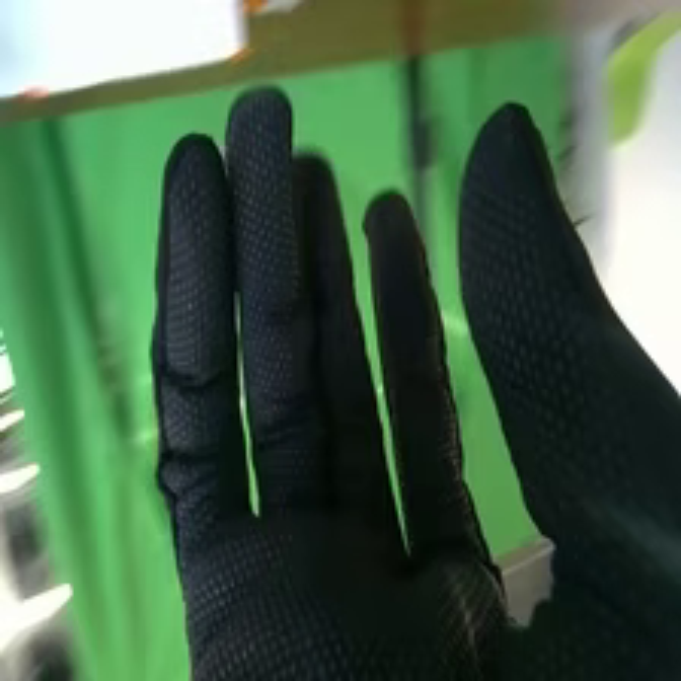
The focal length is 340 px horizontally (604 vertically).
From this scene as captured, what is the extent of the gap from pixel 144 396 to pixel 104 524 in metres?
0.279

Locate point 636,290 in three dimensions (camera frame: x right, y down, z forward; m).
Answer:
(1.861, -0.171, 2.159)

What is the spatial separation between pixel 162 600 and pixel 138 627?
0.312 feet

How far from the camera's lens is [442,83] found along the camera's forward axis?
1.270 metres

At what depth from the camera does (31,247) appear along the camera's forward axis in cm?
100.7

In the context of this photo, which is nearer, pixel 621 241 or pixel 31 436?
pixel 31 436

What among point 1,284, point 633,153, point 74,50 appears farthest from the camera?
point 633,153

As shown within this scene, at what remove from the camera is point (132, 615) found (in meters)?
1.197

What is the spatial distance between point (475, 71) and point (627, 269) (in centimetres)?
153.7

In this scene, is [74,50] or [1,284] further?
[1,284]

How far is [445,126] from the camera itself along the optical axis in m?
1.279

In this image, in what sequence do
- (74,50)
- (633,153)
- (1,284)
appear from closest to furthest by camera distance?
1. (74,50)
2. (1,284)
3. (633,153)

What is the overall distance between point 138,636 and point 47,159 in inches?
36.54

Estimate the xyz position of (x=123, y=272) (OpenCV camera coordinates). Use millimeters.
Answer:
(-699, -118, 1081)

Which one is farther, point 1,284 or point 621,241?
point 621,241

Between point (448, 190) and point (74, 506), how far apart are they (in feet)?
4.700

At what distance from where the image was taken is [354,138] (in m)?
1.195

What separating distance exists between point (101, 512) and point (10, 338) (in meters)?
0.392

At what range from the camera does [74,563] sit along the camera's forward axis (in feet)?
3.687

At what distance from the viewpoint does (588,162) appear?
2.142 meters

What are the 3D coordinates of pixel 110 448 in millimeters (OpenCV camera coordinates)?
(-766, 204, 1121)

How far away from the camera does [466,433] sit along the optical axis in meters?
1.434

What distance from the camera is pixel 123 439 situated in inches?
44.43
